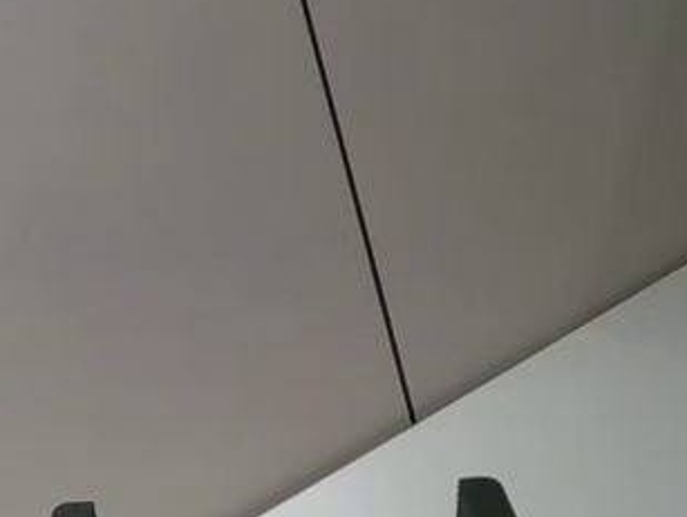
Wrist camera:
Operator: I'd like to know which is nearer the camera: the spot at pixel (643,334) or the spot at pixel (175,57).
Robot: the spot at pixel (175,57)
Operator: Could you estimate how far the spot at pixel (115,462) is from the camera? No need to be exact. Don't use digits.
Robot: fifty-one centimetres
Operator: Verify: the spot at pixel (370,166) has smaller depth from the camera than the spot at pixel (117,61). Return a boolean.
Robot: false
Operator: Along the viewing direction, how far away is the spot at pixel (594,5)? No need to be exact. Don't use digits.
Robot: sixty-five centimetres
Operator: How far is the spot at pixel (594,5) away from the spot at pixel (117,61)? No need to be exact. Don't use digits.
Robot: thirty-six centimetres
